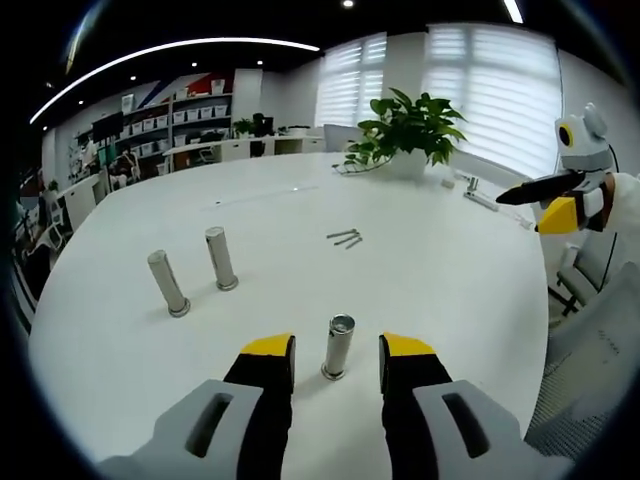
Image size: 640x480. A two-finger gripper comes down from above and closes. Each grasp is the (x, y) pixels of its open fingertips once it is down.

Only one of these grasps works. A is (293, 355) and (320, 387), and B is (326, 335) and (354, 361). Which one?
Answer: B

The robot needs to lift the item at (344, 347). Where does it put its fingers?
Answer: [[307, 378], [361, 324]]

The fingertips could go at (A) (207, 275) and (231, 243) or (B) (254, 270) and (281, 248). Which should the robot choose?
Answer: A

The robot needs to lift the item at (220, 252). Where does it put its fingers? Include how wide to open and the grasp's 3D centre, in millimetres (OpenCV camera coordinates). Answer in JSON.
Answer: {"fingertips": [[211, 269], [228, 247]], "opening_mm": 39, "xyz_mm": [-113, 14, 190]}

